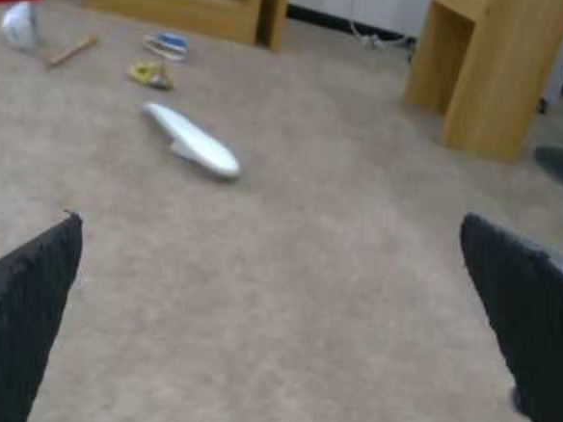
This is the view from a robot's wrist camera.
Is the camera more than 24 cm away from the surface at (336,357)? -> yes
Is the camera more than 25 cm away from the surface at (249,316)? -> yes
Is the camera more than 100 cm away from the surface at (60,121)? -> no
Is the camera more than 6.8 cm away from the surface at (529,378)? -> yes
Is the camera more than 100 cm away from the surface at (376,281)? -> no
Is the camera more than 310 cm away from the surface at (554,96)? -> no
